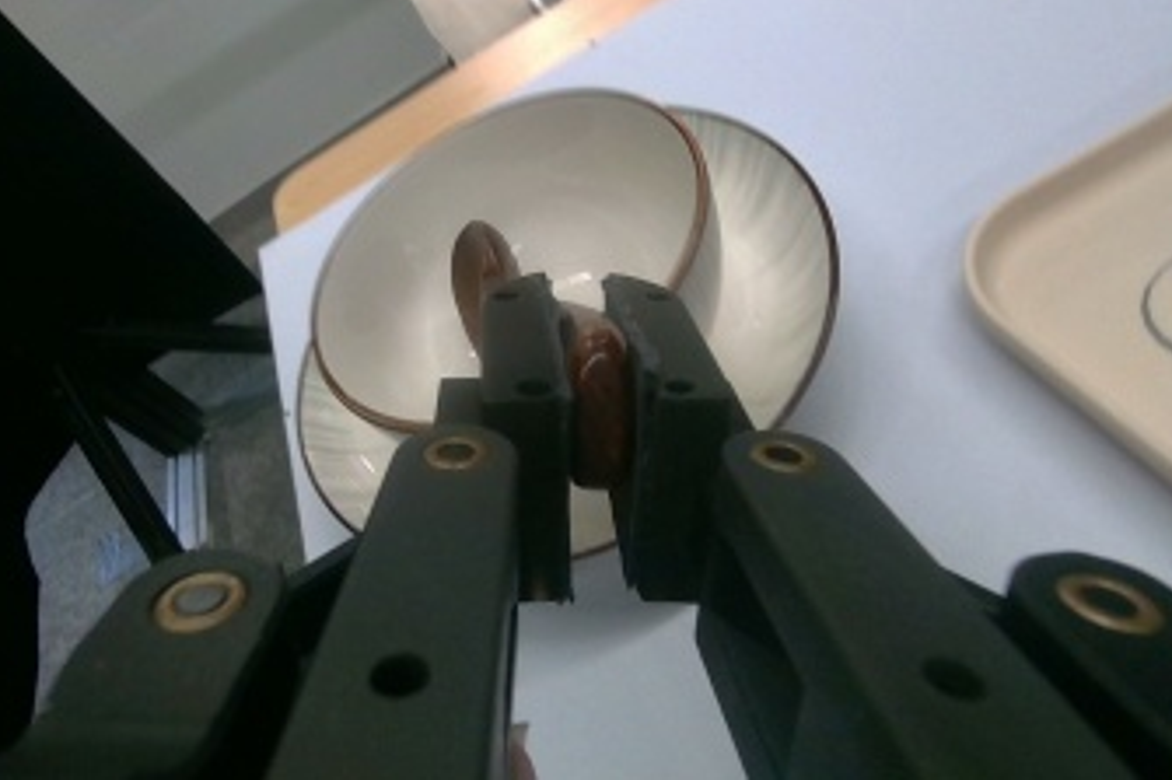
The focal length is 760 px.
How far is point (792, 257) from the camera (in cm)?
22.3
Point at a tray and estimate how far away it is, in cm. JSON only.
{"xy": [1121, 253], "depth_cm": 20.2}
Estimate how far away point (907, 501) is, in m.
0.190
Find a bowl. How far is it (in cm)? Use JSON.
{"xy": [572, 166], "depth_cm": 23.2}
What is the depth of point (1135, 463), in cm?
17.5
